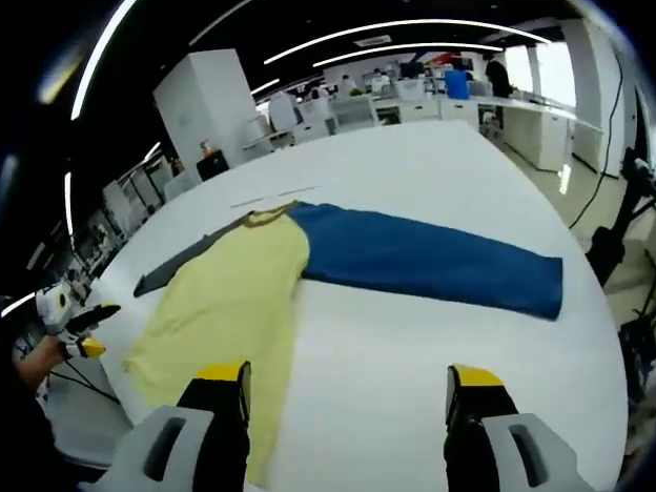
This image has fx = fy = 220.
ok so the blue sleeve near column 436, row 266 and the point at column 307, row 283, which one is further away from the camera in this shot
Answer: the point at column 307, row 283
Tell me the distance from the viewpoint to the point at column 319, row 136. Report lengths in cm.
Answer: 223.9 centimeters
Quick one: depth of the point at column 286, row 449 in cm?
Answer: 12.1 centimeters
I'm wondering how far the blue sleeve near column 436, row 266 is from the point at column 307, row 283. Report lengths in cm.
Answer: 15.1 centimeters
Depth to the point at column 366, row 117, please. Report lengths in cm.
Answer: 196.5 centimeters
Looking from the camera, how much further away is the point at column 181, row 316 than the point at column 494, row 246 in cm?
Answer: 8.9 centimeters
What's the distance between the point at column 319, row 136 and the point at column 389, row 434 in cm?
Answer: 251.9 centimeters
